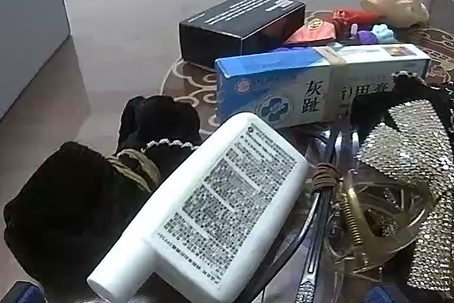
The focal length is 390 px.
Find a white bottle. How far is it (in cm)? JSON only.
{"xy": [213, 212], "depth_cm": 14.5}
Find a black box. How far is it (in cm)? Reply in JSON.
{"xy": [240, 26], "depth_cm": 26.7}
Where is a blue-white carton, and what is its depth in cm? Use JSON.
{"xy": [312, 85], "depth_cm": 20.5}
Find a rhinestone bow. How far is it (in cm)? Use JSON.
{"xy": [451, 232], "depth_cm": 11.2}
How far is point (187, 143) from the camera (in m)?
0.169
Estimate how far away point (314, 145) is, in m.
0.206
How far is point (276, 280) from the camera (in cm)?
15.3
